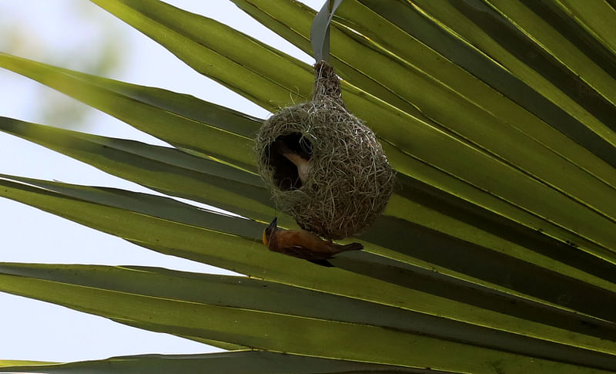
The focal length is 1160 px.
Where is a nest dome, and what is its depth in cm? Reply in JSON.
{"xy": [325, 163], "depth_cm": 140.2}
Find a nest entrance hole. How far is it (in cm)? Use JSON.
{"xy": [288, 160], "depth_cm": 155.0}
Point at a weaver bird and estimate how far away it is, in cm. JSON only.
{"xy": [303, 244], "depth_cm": 137.7}
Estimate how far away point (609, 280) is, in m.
1.535
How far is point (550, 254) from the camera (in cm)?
158.2
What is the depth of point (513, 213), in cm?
158.8
